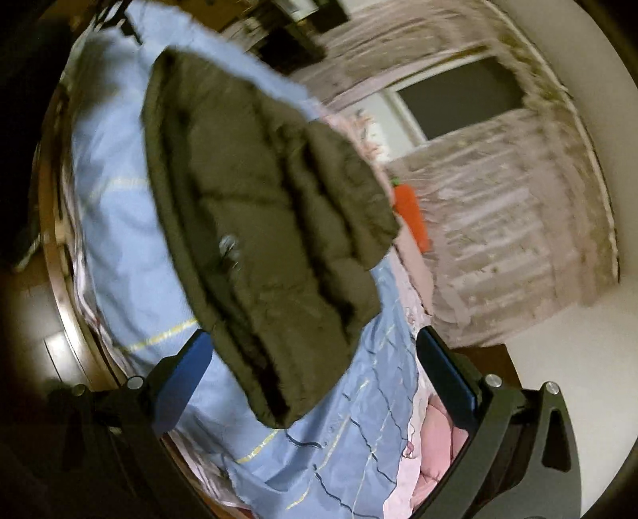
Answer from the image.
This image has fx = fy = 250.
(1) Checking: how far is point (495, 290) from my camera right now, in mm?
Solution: 1495
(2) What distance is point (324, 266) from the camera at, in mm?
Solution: 407
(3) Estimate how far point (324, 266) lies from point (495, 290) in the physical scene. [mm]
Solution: 1755
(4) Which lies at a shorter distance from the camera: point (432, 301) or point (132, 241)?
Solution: point (132, 241)
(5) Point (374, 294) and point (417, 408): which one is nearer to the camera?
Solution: point (374, 294)
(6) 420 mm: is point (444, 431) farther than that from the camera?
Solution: Yes.
